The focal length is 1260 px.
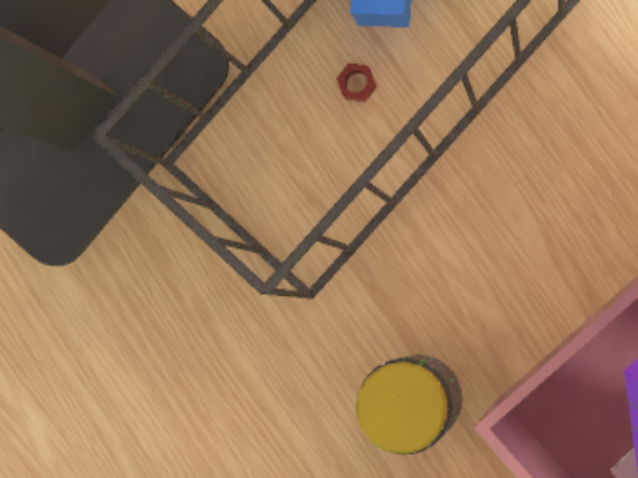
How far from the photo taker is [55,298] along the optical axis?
98.8 centimetres

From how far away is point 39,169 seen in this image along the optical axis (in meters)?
0.986

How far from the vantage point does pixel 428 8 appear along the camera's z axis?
0.948 meters

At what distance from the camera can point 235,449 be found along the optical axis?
3.128 feet

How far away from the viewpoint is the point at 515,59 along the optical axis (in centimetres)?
91.3

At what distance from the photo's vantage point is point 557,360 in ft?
2.288

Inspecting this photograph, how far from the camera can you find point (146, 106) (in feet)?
3.194

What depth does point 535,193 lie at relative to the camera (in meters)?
0.923

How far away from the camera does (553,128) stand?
924 millimetres
